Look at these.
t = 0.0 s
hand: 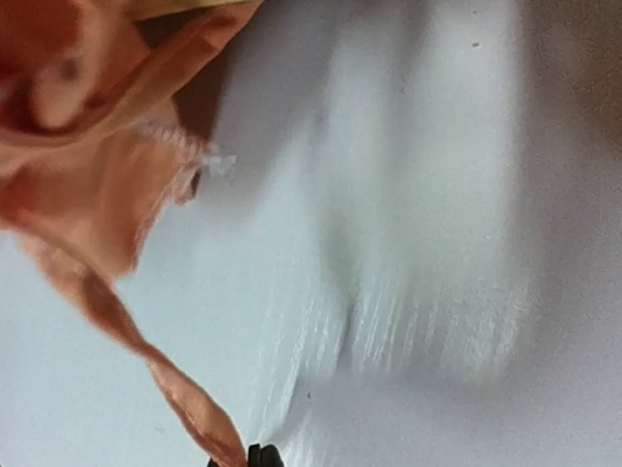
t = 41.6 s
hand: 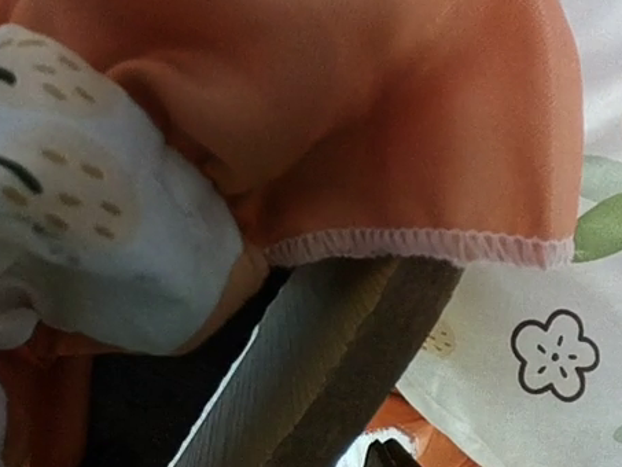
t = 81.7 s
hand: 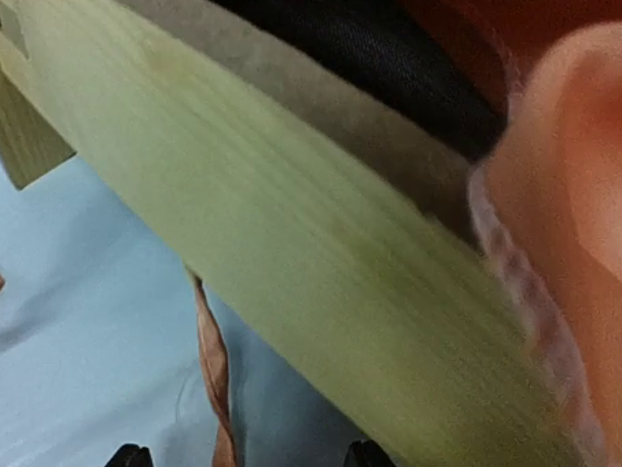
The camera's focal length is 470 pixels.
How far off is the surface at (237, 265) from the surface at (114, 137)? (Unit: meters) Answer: 0.033m
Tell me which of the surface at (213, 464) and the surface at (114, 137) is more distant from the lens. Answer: the surface at (213, 464)
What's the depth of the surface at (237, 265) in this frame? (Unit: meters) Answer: 0.074m
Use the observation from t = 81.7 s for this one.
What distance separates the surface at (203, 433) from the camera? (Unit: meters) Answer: 0.118m
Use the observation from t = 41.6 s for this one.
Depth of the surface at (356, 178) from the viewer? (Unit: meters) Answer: 0.064m
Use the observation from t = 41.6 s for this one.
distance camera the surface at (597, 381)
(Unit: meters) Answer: 0.101m
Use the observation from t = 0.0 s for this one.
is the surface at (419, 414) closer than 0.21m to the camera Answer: yes
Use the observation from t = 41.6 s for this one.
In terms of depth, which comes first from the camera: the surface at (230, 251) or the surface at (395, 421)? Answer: the surface at (230, 251)
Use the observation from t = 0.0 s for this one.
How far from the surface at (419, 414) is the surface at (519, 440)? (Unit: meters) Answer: 0.024m
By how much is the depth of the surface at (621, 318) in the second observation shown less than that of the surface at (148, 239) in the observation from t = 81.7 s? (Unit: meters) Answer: 0.051m
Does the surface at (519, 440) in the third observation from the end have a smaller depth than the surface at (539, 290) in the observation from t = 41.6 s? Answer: yes
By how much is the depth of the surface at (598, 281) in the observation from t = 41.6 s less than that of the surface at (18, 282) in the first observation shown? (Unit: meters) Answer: 0.096m
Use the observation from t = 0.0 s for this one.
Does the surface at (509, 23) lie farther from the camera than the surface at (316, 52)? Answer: no
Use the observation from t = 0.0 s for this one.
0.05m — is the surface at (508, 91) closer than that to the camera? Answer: no
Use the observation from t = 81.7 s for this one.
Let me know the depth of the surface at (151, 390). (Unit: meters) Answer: 0.122m
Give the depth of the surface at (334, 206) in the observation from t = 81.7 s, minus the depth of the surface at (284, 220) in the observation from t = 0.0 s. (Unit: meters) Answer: -0.070m
